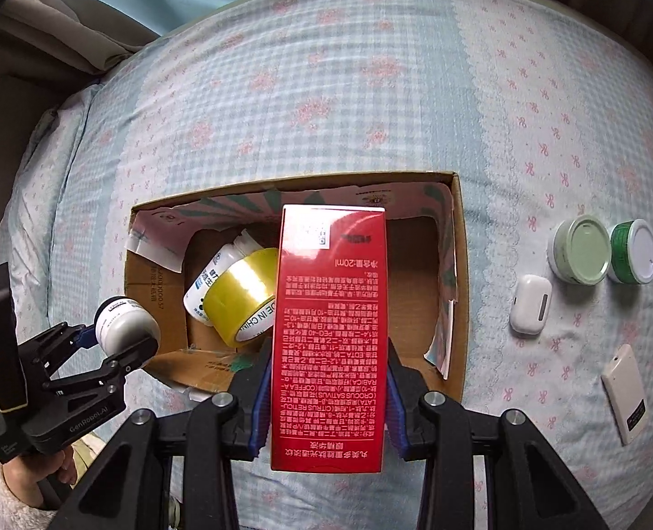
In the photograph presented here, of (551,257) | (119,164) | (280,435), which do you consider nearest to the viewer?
(280,435)

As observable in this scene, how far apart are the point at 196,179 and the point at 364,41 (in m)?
0.280

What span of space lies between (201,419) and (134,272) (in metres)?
0.229

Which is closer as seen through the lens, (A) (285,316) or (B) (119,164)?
(A) (285,316)

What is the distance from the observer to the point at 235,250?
0.233 meters

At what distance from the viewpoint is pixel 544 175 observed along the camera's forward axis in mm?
198

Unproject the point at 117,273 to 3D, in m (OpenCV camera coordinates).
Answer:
(-0.318, 0.012, 0.341)

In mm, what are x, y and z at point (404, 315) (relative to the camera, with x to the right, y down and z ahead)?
(69, 44, 240)

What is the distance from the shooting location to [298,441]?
81 mm

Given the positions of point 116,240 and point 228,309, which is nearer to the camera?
point 228,309

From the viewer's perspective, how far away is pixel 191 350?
10.67 inches

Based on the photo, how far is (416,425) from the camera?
0.216 ft

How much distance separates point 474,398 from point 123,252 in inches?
19.09

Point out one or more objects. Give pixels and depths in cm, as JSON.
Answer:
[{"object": "red carton", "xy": [330, 328], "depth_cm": 9.3}]

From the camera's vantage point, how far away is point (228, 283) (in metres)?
0.215

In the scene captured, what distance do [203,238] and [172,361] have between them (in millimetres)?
136

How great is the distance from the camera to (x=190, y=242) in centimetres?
29.1

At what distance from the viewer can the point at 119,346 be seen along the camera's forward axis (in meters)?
0.162
